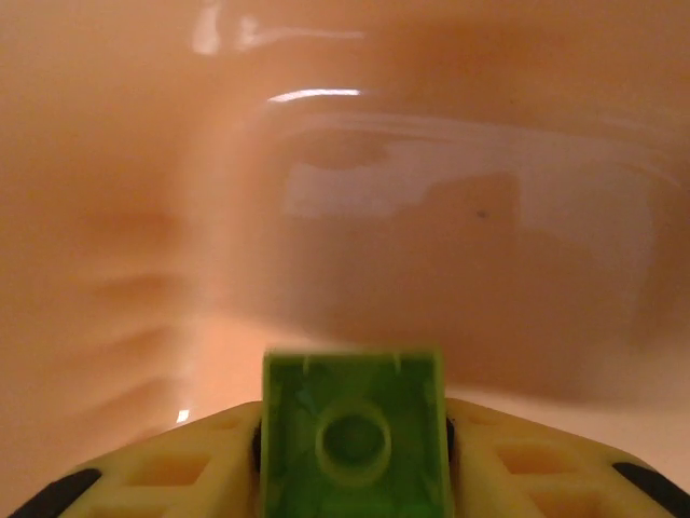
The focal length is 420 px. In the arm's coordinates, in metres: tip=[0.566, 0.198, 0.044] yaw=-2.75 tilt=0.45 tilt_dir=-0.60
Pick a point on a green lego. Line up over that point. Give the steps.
Green lego: at (356, 447)
Where the gripper would land: (353, 419)
Offset right in the image ≈ 0.005 m
Offset up in the image ≈ 0.004 m
Image right, in the arm's axes = (cos(yaw), sin(yaw)) = (cos(-2.75), sin(-2.75)) = (-0.924, -0.382)
Image up, in the arm's axes = (-sin(yaw), cos(yaw)) = (0.382, -0.924)
Move = offset right × image right + offset up × image up = 0.005 × (-0.924, -0.382) + 0.004 × (0.382, -0.924) = (-0.003, -0.006) m
Target = tip + move = (0.566, 0.198) + (-0.003, -0.006) = (0.563, 0.192) m
Length of the move = √((-0.003)² + (-0.006)²) = 0.007 m
Already lined up (within 0.02 m)? 0.007 < 0.02, so yes
